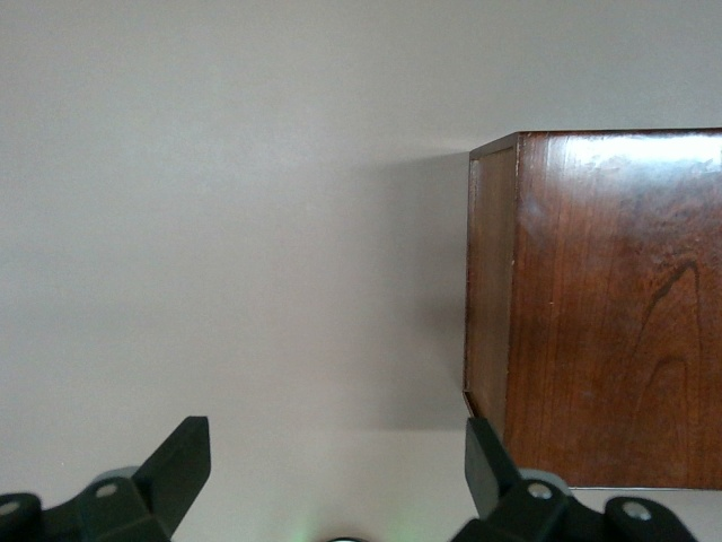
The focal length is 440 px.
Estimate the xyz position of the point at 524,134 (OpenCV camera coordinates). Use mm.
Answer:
(136, -121, 372)

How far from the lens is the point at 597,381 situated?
411 millimetres

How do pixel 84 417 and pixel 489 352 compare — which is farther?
pixel 84 417

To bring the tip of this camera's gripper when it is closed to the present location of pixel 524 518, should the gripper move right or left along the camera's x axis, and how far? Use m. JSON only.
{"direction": "right", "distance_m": 0.046}

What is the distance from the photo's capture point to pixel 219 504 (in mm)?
695

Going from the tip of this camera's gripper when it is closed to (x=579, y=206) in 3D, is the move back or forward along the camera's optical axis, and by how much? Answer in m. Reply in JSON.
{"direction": "forward", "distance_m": 0.217}

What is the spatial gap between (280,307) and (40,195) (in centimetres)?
37.2

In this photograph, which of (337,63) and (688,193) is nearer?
(688,193)

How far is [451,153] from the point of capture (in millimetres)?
580

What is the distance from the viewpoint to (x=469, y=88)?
0.564 meters

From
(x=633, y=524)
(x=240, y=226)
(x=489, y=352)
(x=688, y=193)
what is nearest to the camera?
(x=633, y=524)

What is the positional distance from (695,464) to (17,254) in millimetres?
877

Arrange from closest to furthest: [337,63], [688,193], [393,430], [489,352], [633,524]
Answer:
[633,524], [688,193], [489,352], [337,63], [393,430]

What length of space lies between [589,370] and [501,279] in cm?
11.7

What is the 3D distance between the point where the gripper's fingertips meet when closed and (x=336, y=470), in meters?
0.565

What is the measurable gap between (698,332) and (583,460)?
0.528 feet

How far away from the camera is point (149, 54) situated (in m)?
0.570

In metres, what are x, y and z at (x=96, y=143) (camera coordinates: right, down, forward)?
(-0.368, -0.181, 0.595)

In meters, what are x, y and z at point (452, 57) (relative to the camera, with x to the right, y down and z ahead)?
(0.113, -0.281, 0.558)

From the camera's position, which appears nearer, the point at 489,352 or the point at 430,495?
the point at 489,352

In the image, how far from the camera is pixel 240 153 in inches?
23.26

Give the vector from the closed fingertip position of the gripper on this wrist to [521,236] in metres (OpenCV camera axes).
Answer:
(0.150, -0.097, 0.224)

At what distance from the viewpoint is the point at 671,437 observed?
1.376 ft

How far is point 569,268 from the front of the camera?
0.392 meters

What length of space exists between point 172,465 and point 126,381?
62.3cm

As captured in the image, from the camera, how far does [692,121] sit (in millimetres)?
563

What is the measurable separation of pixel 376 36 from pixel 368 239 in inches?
10.29
